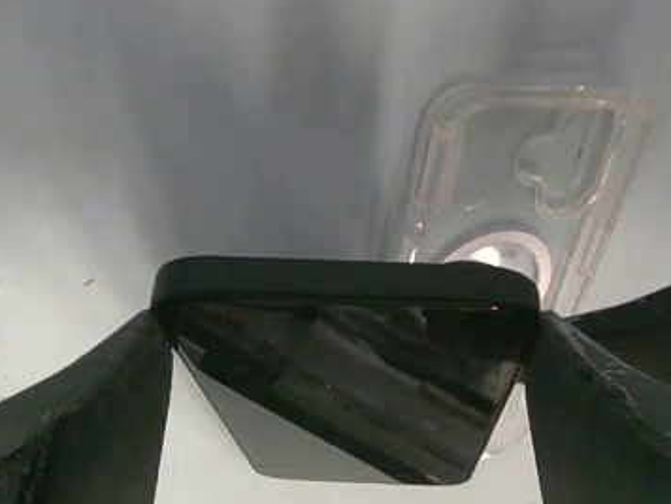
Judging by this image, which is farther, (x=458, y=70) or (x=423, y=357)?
(x=458, y=70)

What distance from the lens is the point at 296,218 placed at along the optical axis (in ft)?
0.668

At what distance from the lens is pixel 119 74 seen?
16.4 centimetres

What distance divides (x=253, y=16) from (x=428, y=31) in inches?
1.86

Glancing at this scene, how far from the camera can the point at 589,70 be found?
0.707 ft

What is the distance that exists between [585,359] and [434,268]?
30mm

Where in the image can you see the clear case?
(524, 187)

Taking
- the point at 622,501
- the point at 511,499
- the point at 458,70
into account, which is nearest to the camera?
the point at 622,501

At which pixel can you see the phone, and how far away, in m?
(347, 378), 0.153 m

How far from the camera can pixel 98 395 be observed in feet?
0.342

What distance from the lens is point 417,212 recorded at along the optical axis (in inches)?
8.64

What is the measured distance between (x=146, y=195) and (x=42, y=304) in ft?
0.127

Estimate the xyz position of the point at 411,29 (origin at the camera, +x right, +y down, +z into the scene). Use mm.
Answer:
(20, -57, 186)

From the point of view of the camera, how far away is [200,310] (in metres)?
0.132

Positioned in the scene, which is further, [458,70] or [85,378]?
[458,70]

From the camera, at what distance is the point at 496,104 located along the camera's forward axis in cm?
20.9

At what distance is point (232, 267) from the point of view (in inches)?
5.11

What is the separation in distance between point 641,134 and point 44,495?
0.215 metres

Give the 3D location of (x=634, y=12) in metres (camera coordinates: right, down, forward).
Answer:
(0.087, -0.070, 0.210)
